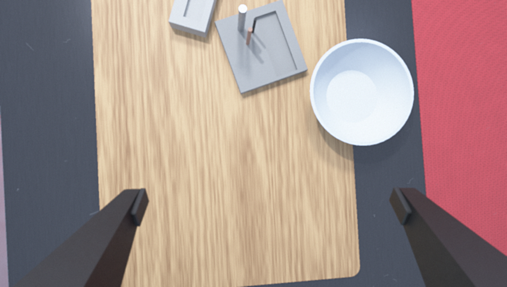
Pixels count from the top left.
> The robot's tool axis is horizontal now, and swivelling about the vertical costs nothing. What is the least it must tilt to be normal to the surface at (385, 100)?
About 46 deg.
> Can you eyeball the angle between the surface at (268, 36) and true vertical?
About 90 deg.
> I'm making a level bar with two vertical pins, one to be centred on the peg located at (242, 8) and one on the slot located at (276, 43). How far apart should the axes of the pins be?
About 6.0 centimetres.
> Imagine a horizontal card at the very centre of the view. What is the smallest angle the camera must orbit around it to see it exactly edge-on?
About 85 deg.
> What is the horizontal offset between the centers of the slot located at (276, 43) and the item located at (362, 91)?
About 15.0 centimetres.
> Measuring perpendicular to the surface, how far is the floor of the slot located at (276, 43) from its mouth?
About 0.5 centimetres.
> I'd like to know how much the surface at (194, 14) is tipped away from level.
About 0 deg.
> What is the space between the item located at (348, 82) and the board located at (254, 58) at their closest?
About 2.1 centimetres.
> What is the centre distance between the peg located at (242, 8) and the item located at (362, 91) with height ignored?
About 20.9 centimetres.
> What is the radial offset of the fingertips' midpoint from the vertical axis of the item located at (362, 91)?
About 21.2 centimetres.
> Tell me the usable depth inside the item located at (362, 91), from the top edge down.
About 3.9 centimetres.
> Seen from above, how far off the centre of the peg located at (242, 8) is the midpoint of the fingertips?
About 21.0 centimetres.
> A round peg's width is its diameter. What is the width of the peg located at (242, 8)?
About 1.1 centimetres.
